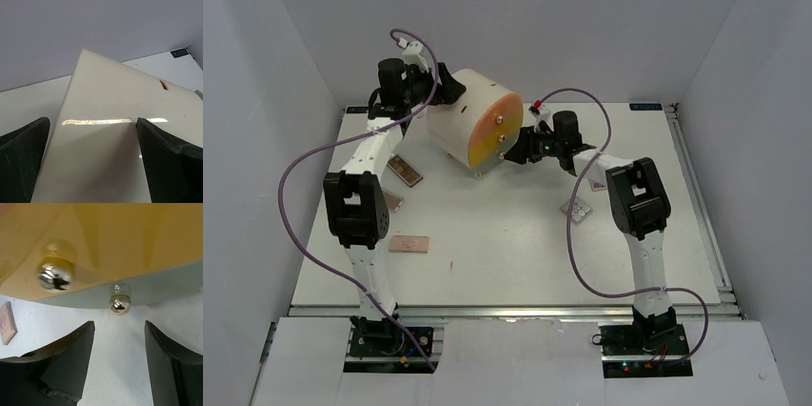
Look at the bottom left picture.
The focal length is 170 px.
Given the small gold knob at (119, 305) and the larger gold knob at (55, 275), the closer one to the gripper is the small gold knob.
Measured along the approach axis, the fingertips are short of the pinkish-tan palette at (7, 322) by 13.2 cm.
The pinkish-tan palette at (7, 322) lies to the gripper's left.
